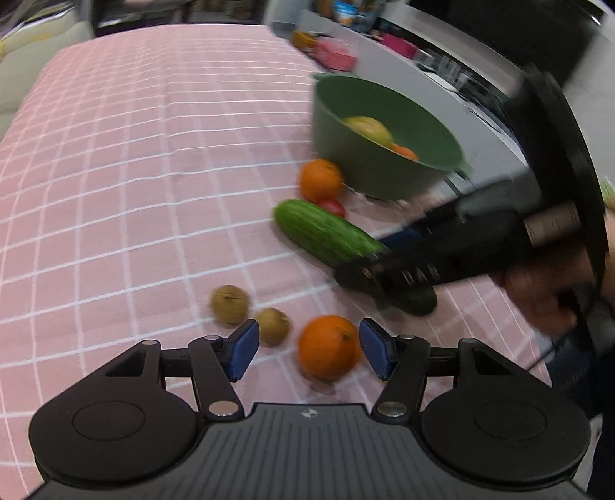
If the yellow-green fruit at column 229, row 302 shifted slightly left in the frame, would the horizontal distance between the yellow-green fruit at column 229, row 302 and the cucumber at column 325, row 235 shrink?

No.

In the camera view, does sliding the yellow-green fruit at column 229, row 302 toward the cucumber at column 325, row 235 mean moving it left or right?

Right.

